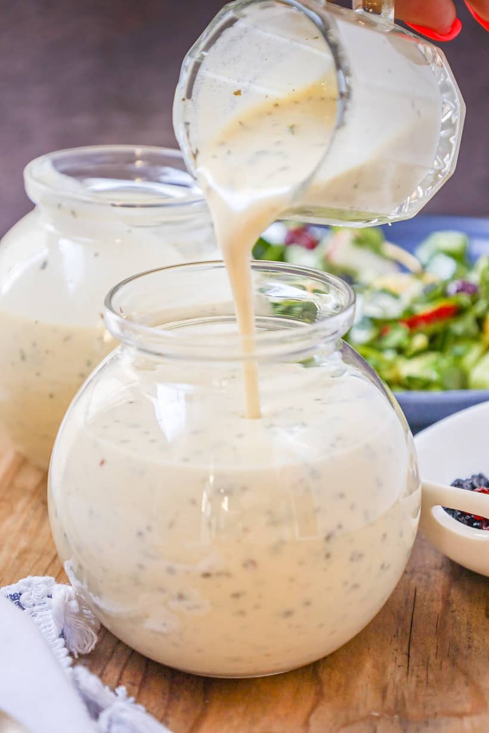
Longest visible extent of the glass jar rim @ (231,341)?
~2.7 inches
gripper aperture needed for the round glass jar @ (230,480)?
~3.9 inches
